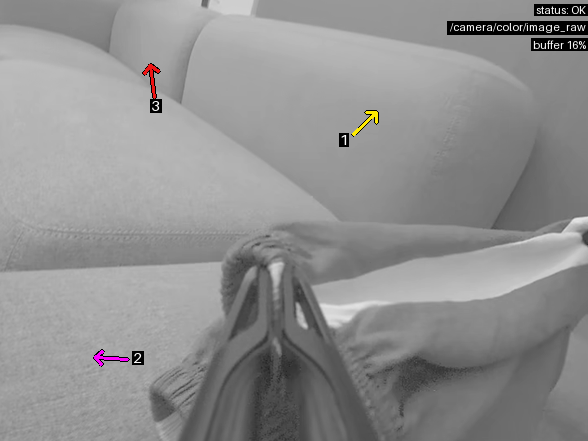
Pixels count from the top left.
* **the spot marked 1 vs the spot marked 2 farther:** the spot marked 1
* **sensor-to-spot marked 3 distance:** 1728 mm
